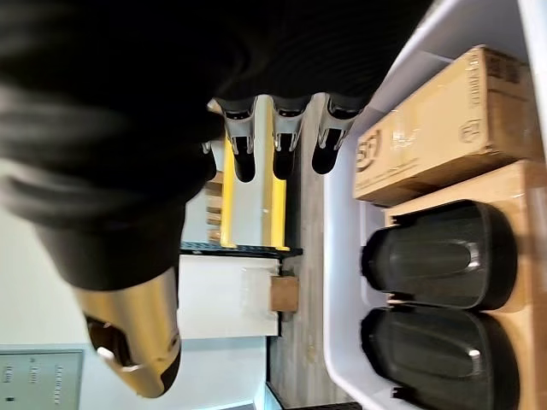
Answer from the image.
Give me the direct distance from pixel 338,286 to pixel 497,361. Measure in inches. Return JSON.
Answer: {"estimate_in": 9.1}
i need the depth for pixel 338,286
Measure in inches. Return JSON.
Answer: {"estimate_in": 18.2}
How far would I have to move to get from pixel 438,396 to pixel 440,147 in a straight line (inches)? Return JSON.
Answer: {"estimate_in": 11.3}
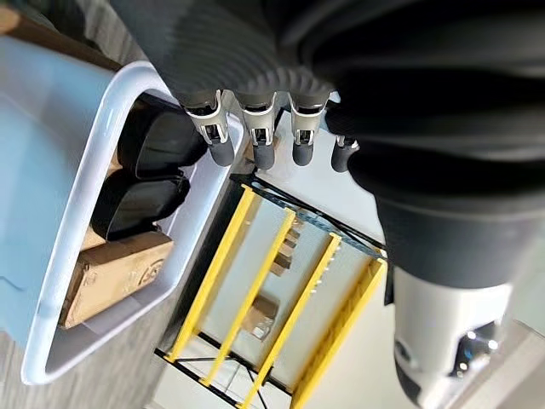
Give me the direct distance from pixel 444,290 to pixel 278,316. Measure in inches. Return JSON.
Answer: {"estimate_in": 66.8}
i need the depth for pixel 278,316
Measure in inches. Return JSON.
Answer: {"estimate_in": 65.2}
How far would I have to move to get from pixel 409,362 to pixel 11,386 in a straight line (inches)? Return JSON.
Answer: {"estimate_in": 45.4}
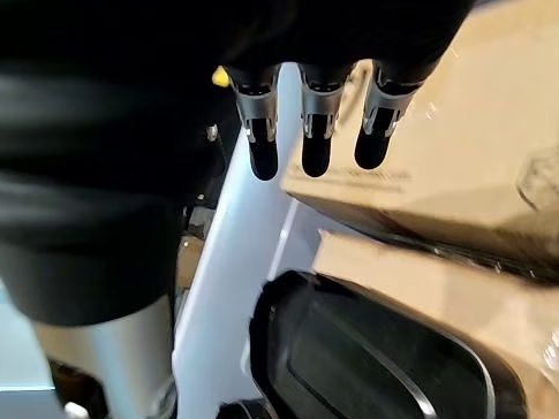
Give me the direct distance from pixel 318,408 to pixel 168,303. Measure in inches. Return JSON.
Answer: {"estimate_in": 9.7}
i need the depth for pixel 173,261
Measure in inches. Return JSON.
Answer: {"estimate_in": 2.7}
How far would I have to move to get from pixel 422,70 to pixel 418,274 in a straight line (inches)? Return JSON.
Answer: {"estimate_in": 7.2}
